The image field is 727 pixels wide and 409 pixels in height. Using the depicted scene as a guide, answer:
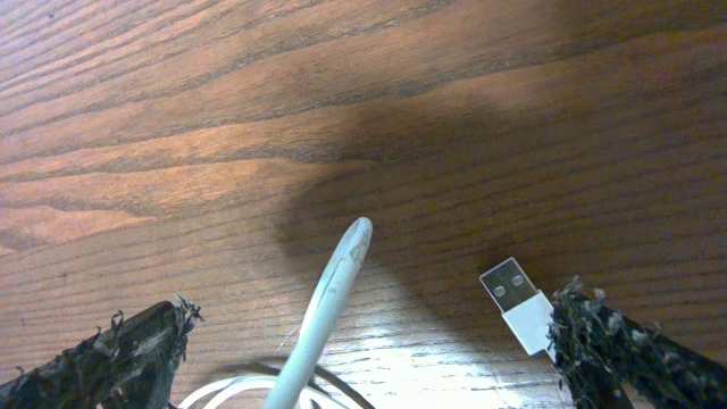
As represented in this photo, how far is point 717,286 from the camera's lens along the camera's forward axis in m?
0.10

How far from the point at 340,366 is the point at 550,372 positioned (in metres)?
0.07

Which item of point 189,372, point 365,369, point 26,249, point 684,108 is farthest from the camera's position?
point 26,249

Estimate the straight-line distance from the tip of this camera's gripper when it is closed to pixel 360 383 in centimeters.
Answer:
4.1

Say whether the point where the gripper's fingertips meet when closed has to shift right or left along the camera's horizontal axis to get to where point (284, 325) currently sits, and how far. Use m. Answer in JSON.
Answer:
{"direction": "left", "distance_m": 0.028}

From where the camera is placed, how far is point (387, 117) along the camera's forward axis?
0.13 meters

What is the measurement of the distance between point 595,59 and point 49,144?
0.788 ft

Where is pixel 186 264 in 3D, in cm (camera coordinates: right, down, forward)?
(-7.2, 2.5, 15.2)

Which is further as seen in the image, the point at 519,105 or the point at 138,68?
the point at 138,68

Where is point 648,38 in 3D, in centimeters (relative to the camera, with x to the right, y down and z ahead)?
(8.2, -4.7, 10.3)

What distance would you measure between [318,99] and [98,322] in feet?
0.47

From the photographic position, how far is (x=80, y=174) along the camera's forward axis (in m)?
0.18

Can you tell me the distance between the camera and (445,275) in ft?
0.39

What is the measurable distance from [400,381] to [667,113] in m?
0.11

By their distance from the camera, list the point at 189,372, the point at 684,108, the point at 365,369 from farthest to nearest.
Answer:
1. the point at 189,372
2. the point at 365,369
3. the point at 684,108

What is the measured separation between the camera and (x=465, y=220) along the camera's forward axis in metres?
0.12

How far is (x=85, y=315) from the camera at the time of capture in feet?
0.56

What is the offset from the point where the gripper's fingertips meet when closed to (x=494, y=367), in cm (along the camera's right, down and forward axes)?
(4.1, 1.5, 1.7)

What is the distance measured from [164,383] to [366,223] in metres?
0.07

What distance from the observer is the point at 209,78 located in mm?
153

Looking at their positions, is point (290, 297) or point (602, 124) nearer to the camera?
point (602, 124)

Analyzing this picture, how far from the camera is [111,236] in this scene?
0.17 metres

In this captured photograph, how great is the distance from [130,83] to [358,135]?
11.6cm

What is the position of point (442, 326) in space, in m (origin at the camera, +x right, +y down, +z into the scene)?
(0.026, 0.040, 0.117)

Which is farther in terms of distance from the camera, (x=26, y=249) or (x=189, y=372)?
(x=26, y=249)

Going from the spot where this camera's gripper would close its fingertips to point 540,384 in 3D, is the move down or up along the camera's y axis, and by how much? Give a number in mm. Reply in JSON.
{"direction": "down", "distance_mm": 19}

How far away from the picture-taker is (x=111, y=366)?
7.1cm
